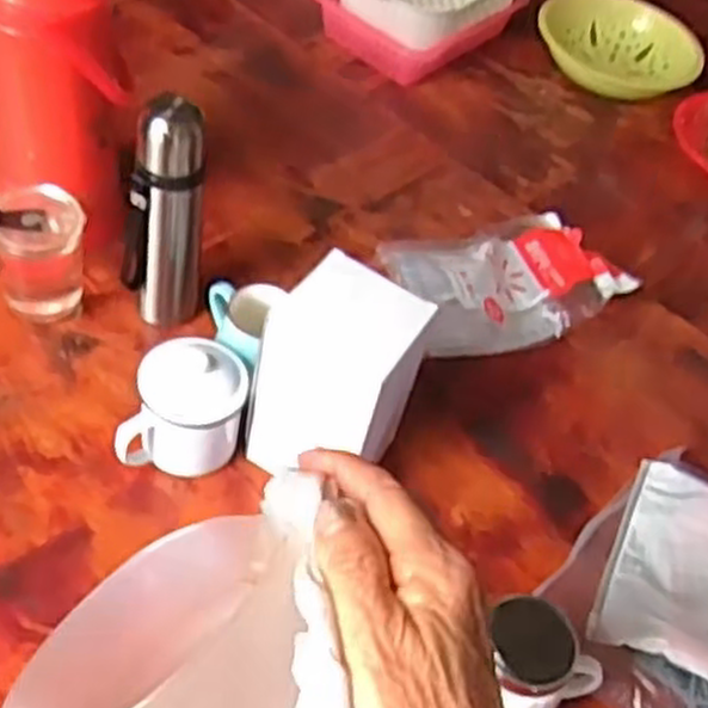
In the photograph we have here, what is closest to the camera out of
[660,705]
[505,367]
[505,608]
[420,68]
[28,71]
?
[505,608]

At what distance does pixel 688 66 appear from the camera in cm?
145.5

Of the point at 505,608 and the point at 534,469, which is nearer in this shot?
the point at 505,608

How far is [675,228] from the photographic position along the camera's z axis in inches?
47.10

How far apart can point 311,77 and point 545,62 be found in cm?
36.5

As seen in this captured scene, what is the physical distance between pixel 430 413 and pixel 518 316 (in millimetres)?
167

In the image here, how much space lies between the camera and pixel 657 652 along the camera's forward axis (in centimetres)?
78.7

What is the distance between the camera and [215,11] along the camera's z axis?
1.33 m

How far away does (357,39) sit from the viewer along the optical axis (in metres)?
1.36

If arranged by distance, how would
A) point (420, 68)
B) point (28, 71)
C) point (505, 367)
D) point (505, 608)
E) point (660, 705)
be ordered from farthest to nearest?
point (420, 68) → point (505, 367) → point (28, 71) → point (660, 705) → point (505, 608)

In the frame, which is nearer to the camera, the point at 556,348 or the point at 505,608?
the point at 505,608

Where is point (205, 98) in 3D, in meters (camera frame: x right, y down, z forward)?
(-0.205, -0.354, 1.319)

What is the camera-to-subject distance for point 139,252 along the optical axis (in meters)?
0.91

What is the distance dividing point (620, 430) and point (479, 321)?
18.5 cm

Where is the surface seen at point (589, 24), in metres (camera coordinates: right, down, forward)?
(0.371, -0.519, 1.508)

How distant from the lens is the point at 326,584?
320mm

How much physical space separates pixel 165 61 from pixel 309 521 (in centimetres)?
111.3

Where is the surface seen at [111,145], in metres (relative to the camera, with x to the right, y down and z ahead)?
(-0.250, -0.215, 0.981)

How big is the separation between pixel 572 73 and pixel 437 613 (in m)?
1.26

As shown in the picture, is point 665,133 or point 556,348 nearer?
point 556,348

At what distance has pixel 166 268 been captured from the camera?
0.93 m

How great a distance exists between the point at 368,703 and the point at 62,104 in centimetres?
75.8

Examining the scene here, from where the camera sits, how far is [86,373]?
93.4 centimetres
